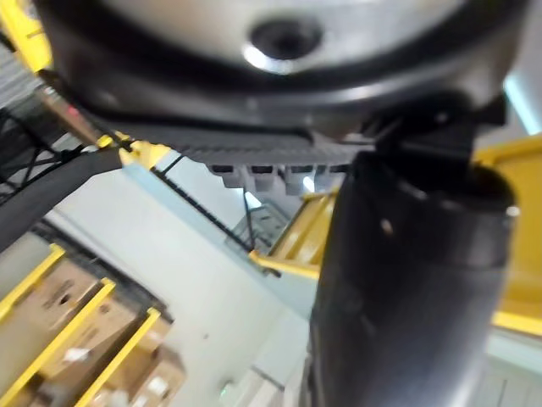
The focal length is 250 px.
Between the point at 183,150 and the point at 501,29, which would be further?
the point at 183,150

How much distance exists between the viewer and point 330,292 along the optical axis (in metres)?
0.065

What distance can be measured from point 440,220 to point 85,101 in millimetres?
69

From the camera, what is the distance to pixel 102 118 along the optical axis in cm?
5.0

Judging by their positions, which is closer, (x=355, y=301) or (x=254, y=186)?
(x=355, y=301)

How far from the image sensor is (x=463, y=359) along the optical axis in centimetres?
5.1

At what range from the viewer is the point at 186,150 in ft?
0.209

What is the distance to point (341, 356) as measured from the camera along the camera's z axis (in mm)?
62

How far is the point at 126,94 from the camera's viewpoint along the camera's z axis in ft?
0.152

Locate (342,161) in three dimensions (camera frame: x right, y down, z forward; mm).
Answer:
(17, -16, 71)

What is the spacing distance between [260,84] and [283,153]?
0.021m

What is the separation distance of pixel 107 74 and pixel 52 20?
0.011 meters

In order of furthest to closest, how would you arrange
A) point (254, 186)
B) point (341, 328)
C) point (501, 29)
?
point (254, 186)
point (341, 328)
point (501, 29)

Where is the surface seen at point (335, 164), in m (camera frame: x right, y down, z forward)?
(0.016, -0.016, 0.077)

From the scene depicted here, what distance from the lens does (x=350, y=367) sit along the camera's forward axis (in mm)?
60

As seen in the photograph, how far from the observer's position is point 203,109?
0.048 metres

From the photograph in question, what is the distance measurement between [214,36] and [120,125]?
2.6 centimetres

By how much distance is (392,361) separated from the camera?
2.12 inches

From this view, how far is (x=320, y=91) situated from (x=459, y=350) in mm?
57

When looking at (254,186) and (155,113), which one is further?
(254,186)

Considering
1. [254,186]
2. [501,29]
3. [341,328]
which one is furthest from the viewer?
[254,186]

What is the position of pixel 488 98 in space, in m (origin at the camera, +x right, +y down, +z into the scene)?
(0.038, -0.022, 0.047)
